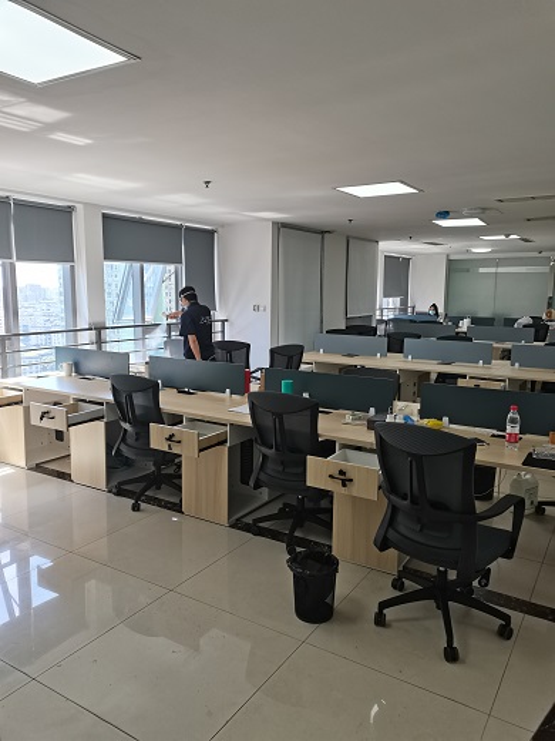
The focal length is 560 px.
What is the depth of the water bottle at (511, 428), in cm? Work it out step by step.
Edges: (513, 404), (512, 447)
Physical span ≈ 22.3 cm
Span in pixels = sqrt((513 - 512)^2 + (447 - 404)^2) = 43 px
Distance = focal length * physical span / span in pixels = 560 * 22.3 / 43 = 290.4 cm
